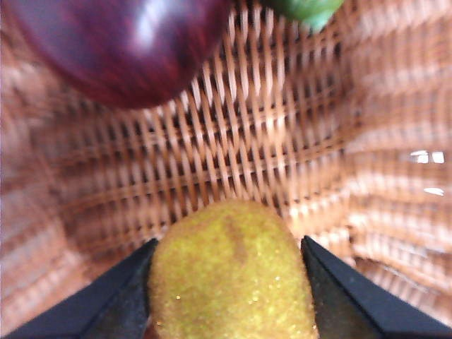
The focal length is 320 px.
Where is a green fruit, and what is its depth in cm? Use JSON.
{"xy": [228, 278], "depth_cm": 9.2}
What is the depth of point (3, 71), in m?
0.124
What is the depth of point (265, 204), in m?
0.157
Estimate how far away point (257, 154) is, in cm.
15.0
